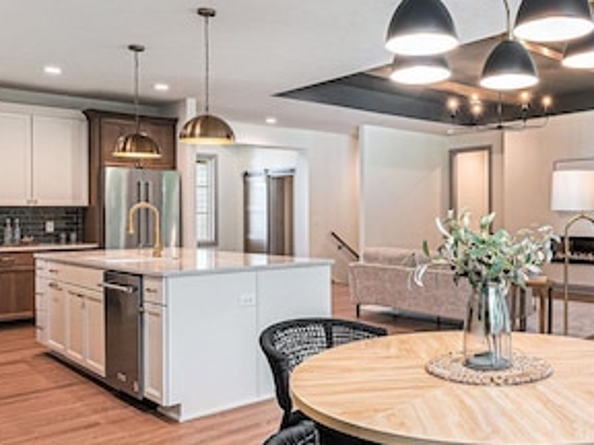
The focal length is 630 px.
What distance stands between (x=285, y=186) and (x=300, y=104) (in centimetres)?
238

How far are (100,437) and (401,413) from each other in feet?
8.64

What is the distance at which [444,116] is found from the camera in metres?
9.31

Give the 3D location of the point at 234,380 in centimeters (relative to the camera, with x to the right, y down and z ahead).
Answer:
(-36, 98, 403)

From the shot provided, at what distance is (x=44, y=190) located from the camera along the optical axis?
7.37 meters

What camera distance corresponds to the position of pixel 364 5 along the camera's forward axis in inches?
162

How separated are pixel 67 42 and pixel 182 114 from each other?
244 centimetres

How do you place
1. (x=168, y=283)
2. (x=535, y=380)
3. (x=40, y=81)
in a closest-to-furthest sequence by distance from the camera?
(x=535, y=380)
(x=168, y=283)
(x=40, y=81)

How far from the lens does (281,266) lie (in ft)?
13.8

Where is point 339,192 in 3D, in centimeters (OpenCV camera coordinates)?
(72, -47, 1012)

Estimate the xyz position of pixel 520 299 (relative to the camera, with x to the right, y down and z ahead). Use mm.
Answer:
(2116, 733, 5704)

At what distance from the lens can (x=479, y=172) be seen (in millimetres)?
9842

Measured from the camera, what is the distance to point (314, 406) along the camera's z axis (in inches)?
59.5

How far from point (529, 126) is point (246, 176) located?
4454 millimetres

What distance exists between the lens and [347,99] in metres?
8.00

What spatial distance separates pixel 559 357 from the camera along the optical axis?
1901 mm

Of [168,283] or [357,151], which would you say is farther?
[357,151]

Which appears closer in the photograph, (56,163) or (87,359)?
(87,359)

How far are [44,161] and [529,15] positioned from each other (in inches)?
261

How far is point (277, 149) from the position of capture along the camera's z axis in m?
9.52

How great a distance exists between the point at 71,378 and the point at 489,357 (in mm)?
3874

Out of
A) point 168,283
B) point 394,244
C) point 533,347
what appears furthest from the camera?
point 394,244
